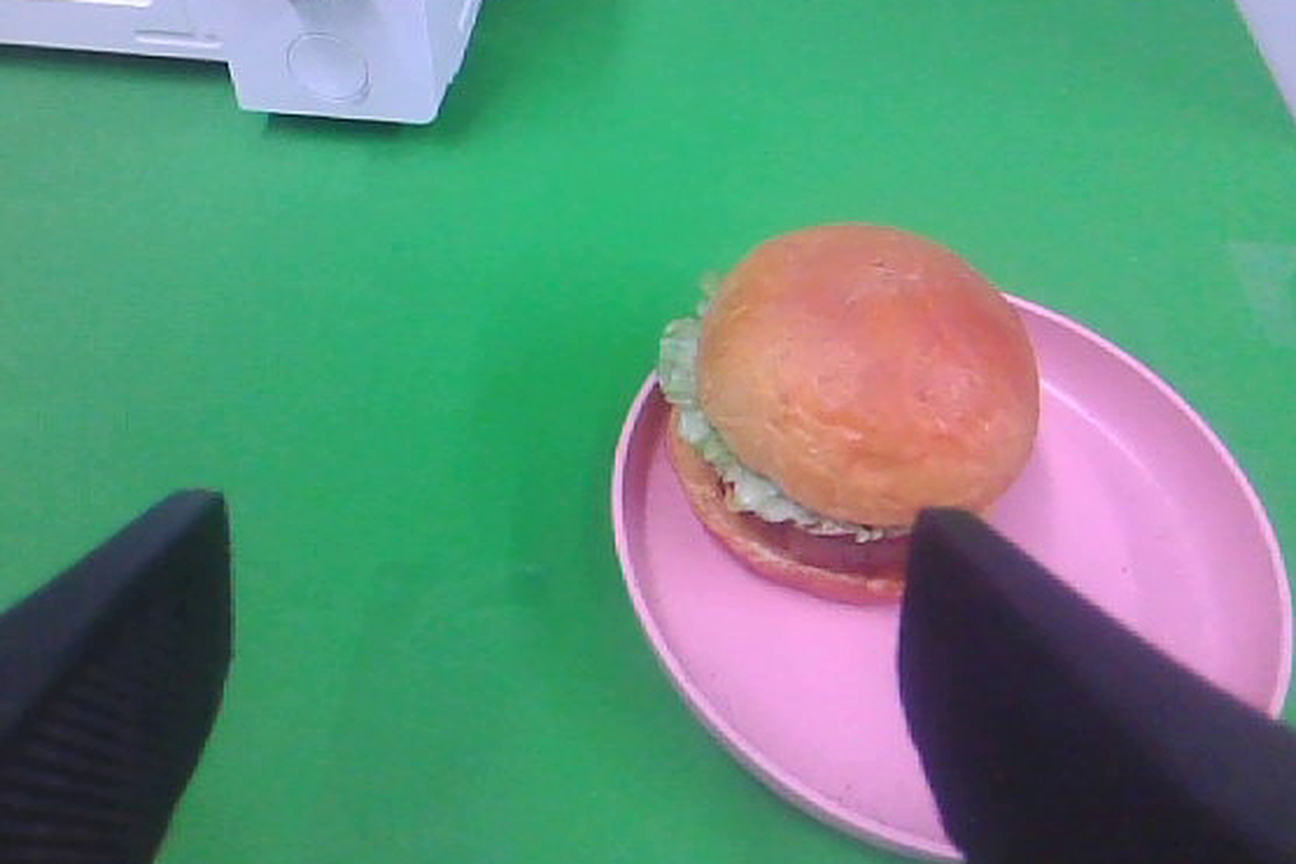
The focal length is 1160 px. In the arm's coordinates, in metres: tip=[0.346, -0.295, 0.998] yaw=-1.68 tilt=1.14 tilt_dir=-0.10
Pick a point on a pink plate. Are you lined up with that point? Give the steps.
Pink plate: at (1150, 576)
Going straight down, the gripper lands: below the picture
Gap right in the picture ≈ 0.182 m
Gap up in the picture ≈ 0.127 m
Picture right, in the arm's axes = (cos(yaw), sin(yaw)) = (cos(-1.68), sin(-1.68)) = (-0.109, -0.994)
Picture up, in the arm's axes = (-sin(yaw), cos(yaw)) = (0.994, -0.109)
Move = gap right × picture right + gap up × picture up = 0.182 × (-0.109, -0.994) + 0.127 × (0.994, -0.109) = (0.106, -0.195) m
New position = tip + move = (0.346, -0.295) + (0.106, -0.195) = (0.452, -0.490) m
Distance to move = √(0.106² + (-0.195)²) = 0.222 m
Lined up (within 0.02 m)? 0.222 ≥ 0.02, so no
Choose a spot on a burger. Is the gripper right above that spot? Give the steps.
Burger: at (858, 376)
Going straight down, the gripper lands: below the picture
Gap right in the picture ≈ 0.078 m
Gap up in the picture ≈ 0.137 m
Picture right, in the arm's axes = (cos(yaw), sin(yaw)) = (cos(-1.68), sin(-1.68)) = (-0.109, -0.994)
Picture up, in the arm's axes = (-sin(yaw), cos(yaw)) = (0.994, -0.109)
Move = gap right × picture right + gap up × picture up = 0.078 × (-0.109, -0.994) + 0.137 × (0.994, -0.109) = (0.128, -0.092) m
New position = tip + move = (0.346, -0.295) + (0.128, -0.092) = (0.474, -0.387) m
Distance to move = √(0.128² + (-0.092)²) = 0.158 m
Lined up (within 0.02 m)? 0.158 ≥ 0.02, so no
